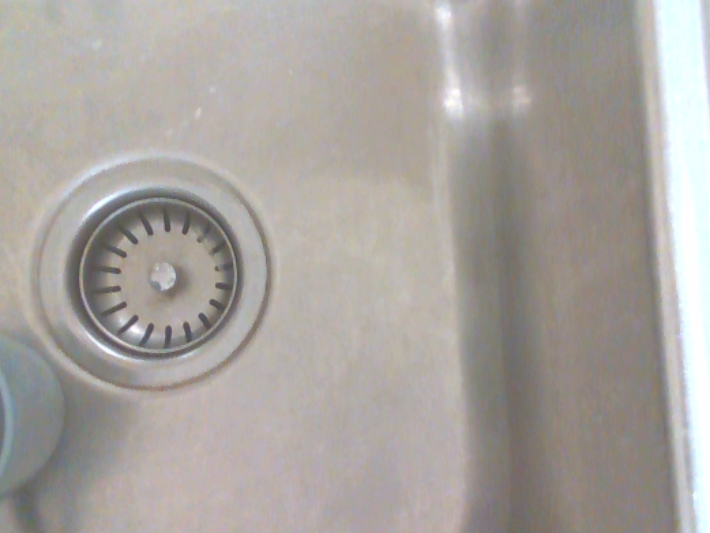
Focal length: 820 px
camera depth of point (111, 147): 28 centimetres.
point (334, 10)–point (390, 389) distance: 13 centimetres.
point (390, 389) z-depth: 28 centimetres.
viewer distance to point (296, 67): 28 centimetres.
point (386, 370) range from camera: 28 centimetres.
